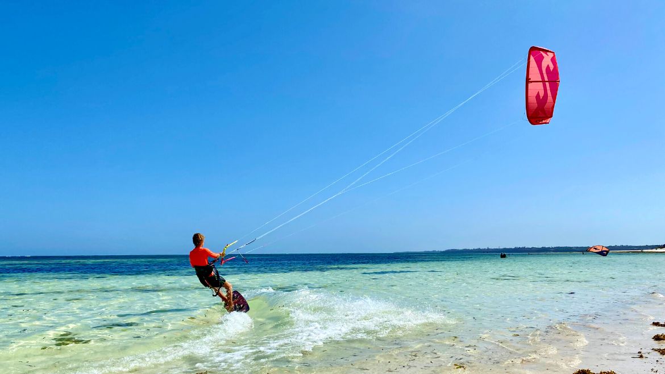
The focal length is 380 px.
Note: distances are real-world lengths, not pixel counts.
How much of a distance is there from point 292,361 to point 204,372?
1455mm

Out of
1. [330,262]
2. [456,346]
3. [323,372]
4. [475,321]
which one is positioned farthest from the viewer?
[330,262]

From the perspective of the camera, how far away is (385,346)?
295 inches

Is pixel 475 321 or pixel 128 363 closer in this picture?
pixel 128 363

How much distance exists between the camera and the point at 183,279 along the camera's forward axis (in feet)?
88.0

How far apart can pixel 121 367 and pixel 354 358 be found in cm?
407

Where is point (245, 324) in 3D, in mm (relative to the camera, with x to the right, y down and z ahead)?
(-2434, 3829, 10641)

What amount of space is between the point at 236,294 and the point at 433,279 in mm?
15801

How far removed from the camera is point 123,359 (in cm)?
723

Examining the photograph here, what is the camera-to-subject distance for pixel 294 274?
32344mm

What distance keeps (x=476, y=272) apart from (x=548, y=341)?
25.2 meters

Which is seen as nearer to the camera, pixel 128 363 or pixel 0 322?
pixel 128 363

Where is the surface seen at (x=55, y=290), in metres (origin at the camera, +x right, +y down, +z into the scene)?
(-14.14, 5.29, 19.47)

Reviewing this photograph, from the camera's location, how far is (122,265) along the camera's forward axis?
58375 mm

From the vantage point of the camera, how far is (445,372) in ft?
18.9

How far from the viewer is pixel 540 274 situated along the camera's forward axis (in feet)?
89.2

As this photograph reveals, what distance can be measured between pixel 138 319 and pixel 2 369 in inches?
172

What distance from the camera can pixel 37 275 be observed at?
107 ft

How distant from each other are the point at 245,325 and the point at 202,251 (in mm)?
2444

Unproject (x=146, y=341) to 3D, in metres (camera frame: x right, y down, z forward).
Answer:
(-4.22, 3.52, 8.66)

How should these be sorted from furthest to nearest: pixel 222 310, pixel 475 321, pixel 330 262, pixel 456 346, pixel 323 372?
1. pixel 330 262
2. pixel 222 310
3. pixel 475 321
4. pixel 456 346
5. pixel 323 372

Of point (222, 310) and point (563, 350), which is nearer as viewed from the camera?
point (563, 350)

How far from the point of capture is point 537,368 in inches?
228
